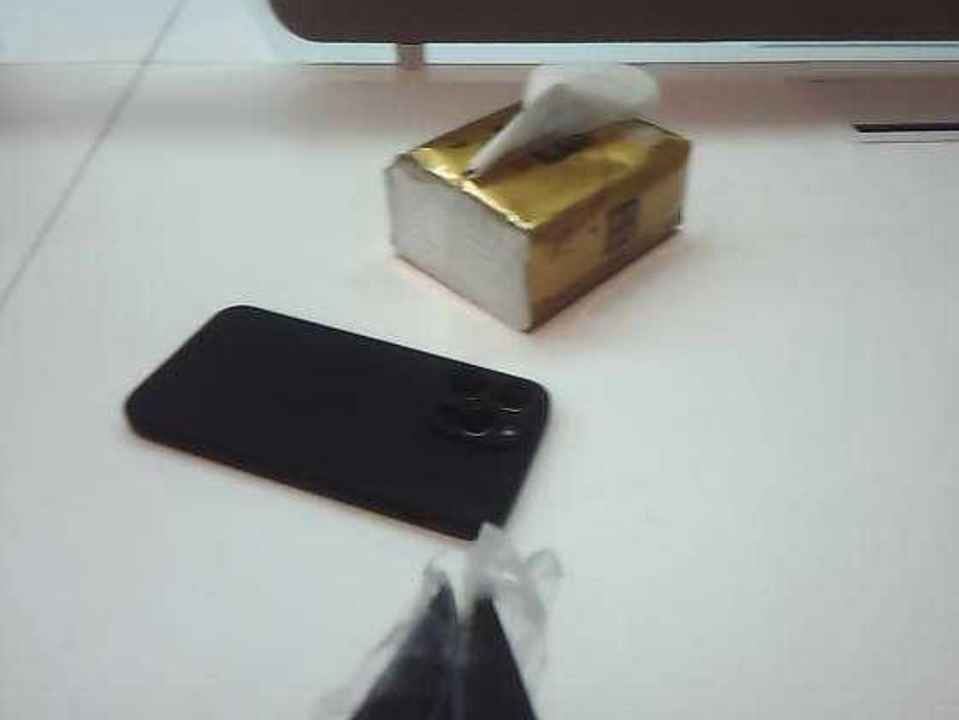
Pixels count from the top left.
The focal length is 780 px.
To make space for a caption beside the gold foil tissue pack near (539, 212), away from the flat black phone near (336, 414), should the image be padded on the left or right edge?
[a] left
[b] right
Answer: b
Choose false or true: the flat black phone near (336, 414) is to the left of the gold foil tissue pack near (539, 212).
[a] false
[b] true
Answer: b
